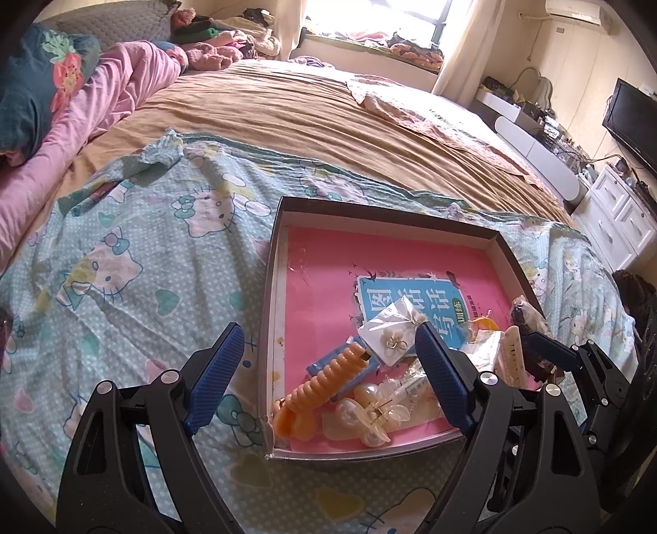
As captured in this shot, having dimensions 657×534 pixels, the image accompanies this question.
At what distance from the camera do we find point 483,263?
30.7cm

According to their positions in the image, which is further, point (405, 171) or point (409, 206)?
point (405, 171)

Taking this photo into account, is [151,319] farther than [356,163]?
No

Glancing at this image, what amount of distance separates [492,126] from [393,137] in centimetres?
210.3

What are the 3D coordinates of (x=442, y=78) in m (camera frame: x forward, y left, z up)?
(1.891, -1.169, 1.881)

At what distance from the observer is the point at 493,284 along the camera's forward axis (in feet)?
0.93

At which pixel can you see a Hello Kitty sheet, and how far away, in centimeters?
[122, 255], 20.5 centimeters

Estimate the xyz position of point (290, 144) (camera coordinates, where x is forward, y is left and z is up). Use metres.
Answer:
(0.418, 0.067, 0.211)

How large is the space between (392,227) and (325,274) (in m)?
0.10

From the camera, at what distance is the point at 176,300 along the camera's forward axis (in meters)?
0.19

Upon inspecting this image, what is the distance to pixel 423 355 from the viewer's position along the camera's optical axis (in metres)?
0.10

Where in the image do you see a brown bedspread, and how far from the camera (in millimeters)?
(287, 111), 536 millimeters

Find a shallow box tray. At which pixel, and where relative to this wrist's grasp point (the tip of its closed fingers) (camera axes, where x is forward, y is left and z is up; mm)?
(270, 288), offset (61, 44, 15)

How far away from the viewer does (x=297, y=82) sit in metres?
0.80

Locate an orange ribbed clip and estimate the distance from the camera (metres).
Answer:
[324,382], 0.138 metres

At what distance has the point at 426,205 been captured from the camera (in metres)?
0.37

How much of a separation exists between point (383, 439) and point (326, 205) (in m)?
0.22

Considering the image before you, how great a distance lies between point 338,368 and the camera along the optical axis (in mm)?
139

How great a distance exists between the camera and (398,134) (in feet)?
1.86

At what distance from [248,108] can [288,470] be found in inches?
26.42
